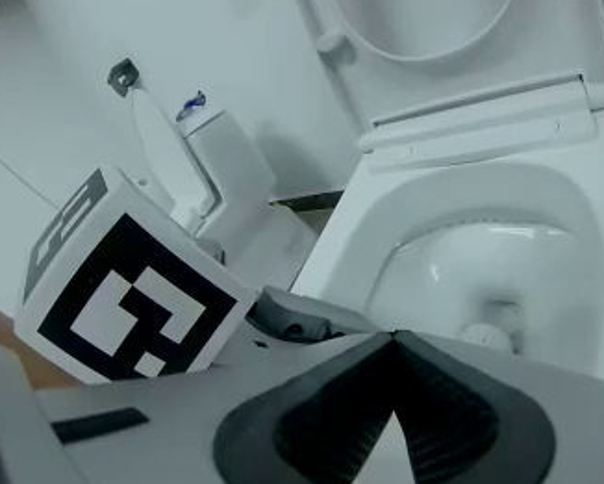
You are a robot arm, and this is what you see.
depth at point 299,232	45.2 inches
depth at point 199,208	34.9 inches
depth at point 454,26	9.8 inches
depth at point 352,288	13.0 inches
